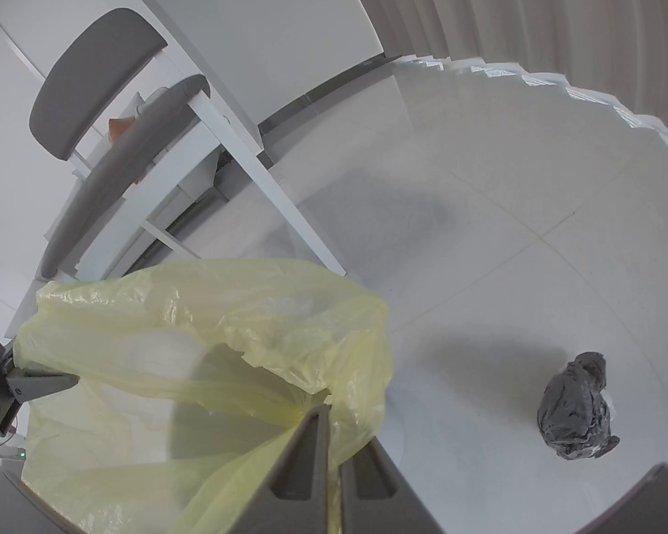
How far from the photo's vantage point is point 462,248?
426 millimetres

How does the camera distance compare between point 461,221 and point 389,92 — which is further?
point 389,92

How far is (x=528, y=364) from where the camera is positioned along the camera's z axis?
268mm

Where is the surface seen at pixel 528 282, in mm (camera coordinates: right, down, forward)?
(326, 20, 331)

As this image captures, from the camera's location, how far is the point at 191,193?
3.371 ft

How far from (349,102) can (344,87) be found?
1.462 ft

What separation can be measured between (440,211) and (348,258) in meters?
0.23

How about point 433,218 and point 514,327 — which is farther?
point 433,218

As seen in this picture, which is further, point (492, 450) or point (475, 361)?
point (475, 361)

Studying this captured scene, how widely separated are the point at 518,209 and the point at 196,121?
22.65 inches

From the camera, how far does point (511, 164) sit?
1.572 ft

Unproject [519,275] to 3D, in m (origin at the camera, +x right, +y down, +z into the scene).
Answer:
(0.316, 0.010, 0.345)

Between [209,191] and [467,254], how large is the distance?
1130 millimetres

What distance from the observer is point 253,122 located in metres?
1.53

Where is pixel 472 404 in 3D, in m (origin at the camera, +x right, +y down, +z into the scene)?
(0.198, 0.192, 0.278)

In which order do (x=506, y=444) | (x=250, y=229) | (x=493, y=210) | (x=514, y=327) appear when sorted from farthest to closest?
(x=250, y=229) → (x=493, y=210) → (x=514, y=327) → (x=506, y=444)

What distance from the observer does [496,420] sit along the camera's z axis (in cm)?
24.9

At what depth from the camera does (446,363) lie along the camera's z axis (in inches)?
12.97

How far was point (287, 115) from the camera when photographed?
1600mm

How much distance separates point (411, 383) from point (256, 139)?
120.3 cm

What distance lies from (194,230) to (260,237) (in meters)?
0.66

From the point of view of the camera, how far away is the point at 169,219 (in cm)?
107.0

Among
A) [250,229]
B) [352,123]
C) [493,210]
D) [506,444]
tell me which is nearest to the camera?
[506,444]
